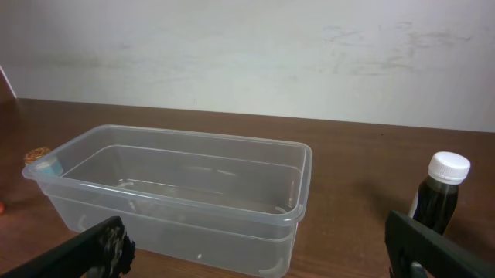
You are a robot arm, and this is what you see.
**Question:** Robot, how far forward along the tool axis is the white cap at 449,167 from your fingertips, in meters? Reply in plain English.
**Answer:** The approach depth from the fingertips to the white cap at 449,167 is about 0.138 m.

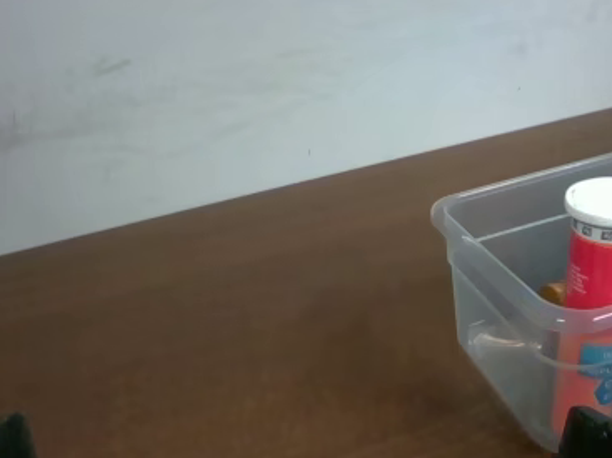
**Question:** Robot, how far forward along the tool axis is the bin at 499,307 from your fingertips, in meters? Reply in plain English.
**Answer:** The approach depth from the fingertips to the bin at 499,307 is about 0.160 m.

